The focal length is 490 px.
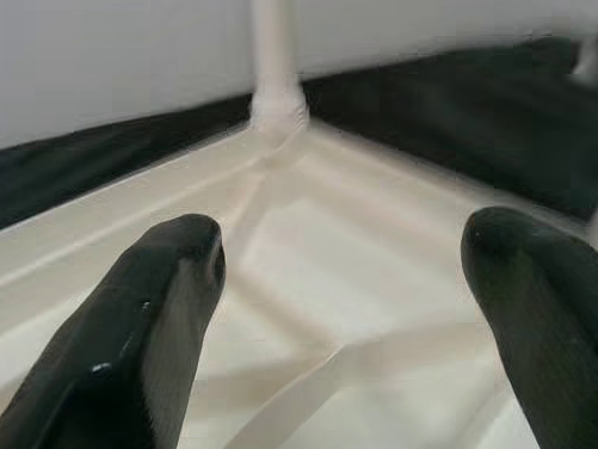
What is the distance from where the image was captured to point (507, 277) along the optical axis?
84 mm

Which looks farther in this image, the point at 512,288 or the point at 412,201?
the point at 412,201

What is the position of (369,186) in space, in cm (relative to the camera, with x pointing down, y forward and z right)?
(-2.9, 37.2, 5.4)

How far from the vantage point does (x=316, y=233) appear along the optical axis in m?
0.363

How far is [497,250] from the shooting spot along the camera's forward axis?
0.289 ft

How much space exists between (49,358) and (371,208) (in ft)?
1.008

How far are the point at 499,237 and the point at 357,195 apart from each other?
27.9 cm

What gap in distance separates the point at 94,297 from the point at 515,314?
0.067 metres

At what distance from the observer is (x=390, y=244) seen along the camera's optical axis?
0.333 meters

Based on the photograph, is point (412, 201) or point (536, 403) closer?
point (536, 403)

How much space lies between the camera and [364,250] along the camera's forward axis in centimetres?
33.9

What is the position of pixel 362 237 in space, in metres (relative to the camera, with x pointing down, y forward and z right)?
(0.009, 0.346, 0.044)

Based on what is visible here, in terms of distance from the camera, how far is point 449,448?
225 mm

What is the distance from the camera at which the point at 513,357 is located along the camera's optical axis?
8.4 cm

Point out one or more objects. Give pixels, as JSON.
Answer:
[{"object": "leg", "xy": [271, 29]}]

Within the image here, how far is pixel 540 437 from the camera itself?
0.249ft

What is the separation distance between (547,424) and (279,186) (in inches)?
13.31
